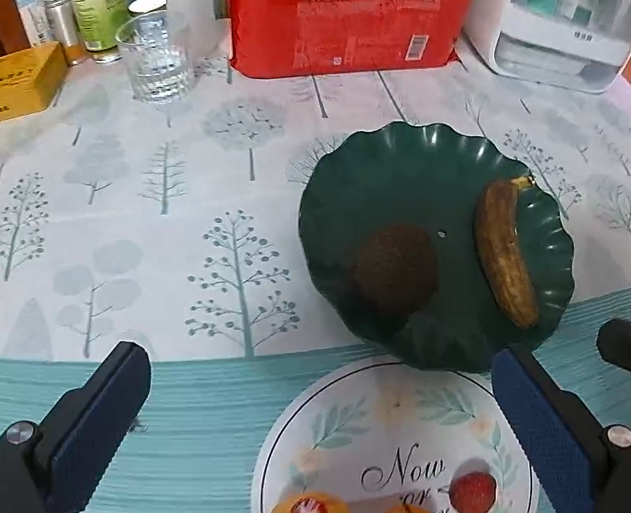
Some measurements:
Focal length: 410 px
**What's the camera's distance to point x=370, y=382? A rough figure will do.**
28 cm or so.

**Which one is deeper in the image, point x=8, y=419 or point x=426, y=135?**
My answer is point x=426, y=135.

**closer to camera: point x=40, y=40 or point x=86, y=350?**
Should be point x=86, y=350.

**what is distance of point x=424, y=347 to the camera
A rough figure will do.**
28 cm.

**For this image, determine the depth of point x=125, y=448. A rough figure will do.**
Looks like 24 cm.

